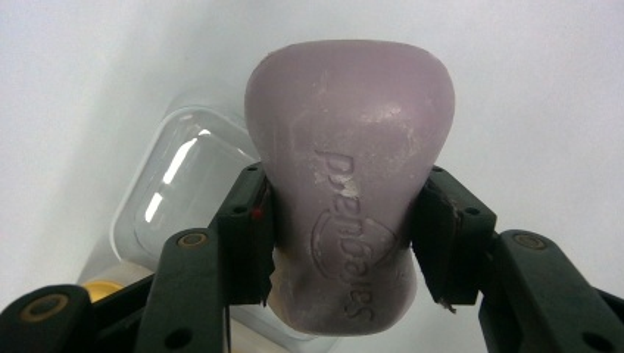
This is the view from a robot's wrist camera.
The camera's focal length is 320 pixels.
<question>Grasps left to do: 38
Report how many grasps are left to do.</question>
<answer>There are 38 grasps left to do.</answer>
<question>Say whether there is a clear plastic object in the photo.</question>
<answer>Yes, there is a clear plastic object in view.</answer>
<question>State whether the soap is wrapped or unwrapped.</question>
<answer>unwrapped</answer>
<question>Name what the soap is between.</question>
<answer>the black gripper fingers</answer>
<question>How far does the lilac soap bar at (x=351, y=183) lie from the point of view of this shot?</question>
<answer>Approximately 7.8 cm.</answer>
